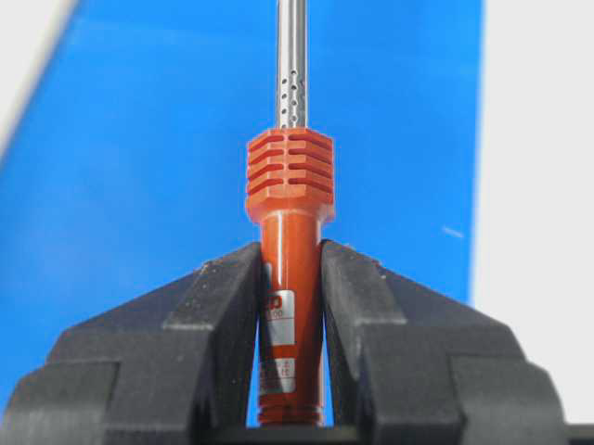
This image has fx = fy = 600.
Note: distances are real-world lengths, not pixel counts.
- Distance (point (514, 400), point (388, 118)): 0.313 meters
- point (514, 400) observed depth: 0.071 meters
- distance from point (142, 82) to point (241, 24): 0.081 meters
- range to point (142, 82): 0.406 meters
